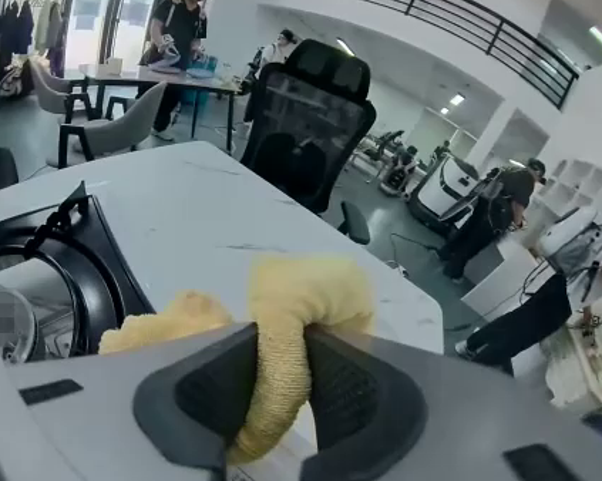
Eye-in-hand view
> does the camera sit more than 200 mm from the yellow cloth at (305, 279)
No
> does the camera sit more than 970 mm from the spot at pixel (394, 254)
Yes
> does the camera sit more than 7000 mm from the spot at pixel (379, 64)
No
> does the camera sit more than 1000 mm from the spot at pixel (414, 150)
Yes
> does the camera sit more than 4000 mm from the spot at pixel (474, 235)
No
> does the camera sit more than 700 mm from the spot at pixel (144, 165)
No
